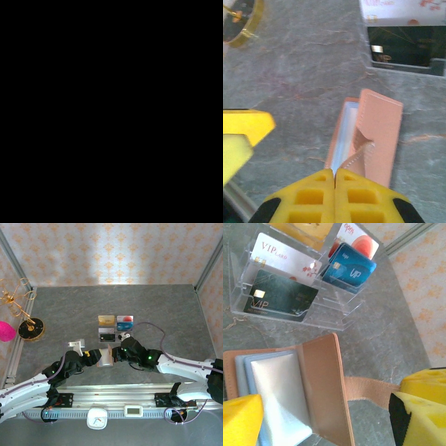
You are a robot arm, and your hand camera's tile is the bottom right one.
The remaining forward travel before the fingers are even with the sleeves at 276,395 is 0.067 meters.
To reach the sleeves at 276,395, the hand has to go left.
